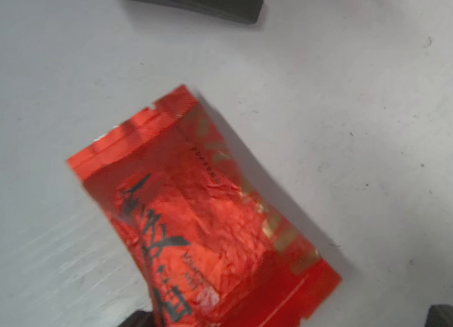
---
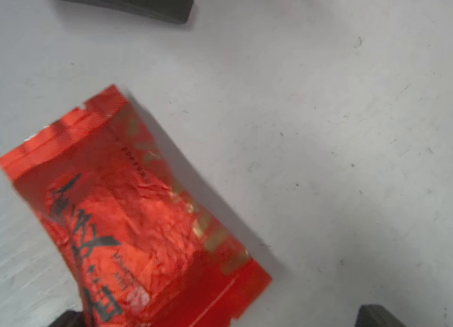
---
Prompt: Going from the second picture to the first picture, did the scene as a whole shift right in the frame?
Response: Yes

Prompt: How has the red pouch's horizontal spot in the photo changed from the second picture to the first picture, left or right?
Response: Right

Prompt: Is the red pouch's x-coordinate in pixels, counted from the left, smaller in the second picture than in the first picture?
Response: Yes

